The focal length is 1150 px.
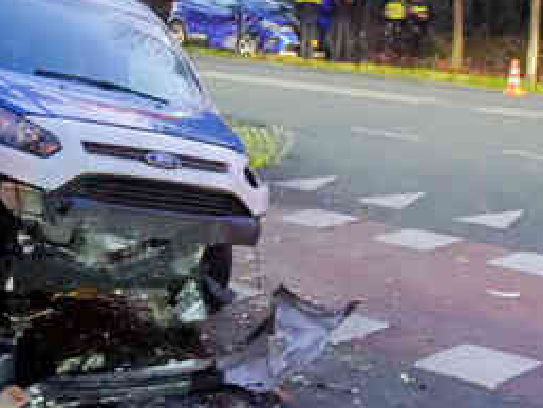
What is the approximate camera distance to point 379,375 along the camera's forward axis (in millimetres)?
6174

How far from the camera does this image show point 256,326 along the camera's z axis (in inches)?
260

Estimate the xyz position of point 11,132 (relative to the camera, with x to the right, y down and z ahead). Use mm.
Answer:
(-1297, -364, 5944)

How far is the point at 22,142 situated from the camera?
5908 mm

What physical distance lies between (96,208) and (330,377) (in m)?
1.51

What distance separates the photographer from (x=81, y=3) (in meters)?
7.67

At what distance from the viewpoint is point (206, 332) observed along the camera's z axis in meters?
6.69

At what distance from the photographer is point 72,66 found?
7053 mm

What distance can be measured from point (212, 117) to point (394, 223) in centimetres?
335

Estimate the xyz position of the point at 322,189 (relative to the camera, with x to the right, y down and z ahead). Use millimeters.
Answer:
(516, -150, 11563)

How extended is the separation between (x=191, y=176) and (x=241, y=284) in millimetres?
1779

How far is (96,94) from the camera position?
6.68m

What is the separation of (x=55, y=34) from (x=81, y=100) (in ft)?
3.18

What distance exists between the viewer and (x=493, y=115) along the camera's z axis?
58.6 ft

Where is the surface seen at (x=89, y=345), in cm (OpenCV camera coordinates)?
(-96, 75, 626)

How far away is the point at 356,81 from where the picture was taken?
75.2 ft
